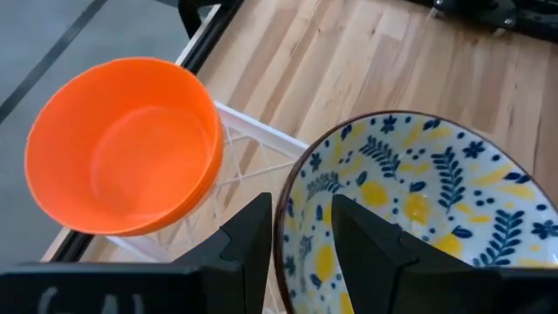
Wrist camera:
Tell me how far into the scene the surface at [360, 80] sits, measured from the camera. The surface at [360, 80] is at a depth of 44.3cm.
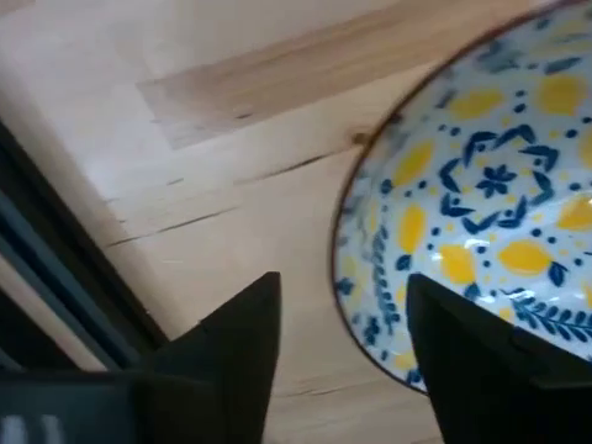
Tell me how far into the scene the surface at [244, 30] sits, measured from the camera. The surface at [244, 30] is at a depth of 12.7cm.
